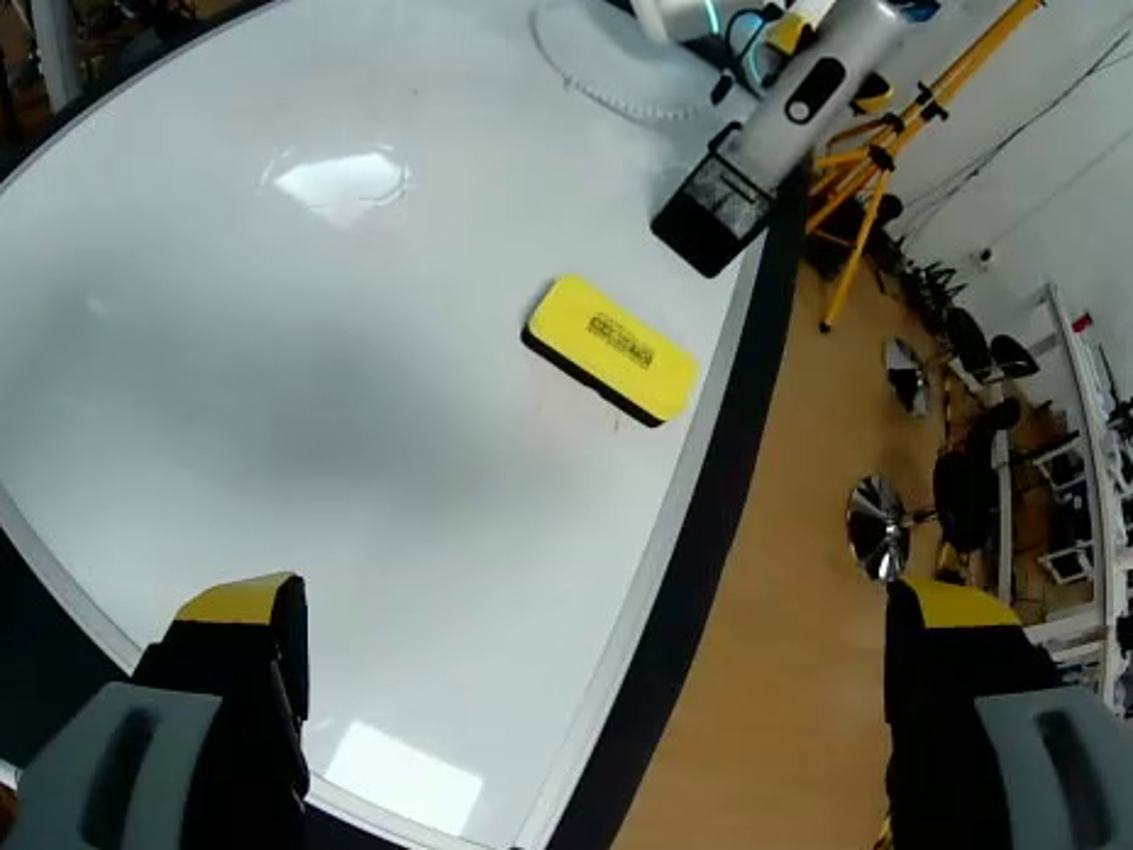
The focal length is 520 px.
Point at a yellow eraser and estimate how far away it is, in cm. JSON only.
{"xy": [587, 333], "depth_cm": 31.4}
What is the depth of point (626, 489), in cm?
30.6
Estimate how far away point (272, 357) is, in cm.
24.6
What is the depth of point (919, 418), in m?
1.884
